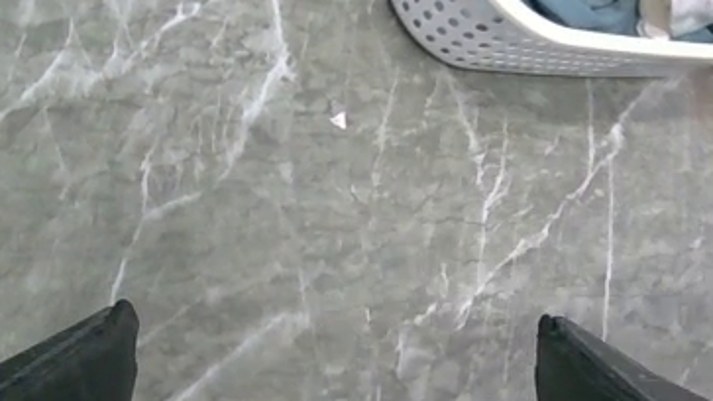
| the basket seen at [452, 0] offset left or right of the gripper | Right: 4.8cm |
| end effector to the basket axial | 26.8cm |
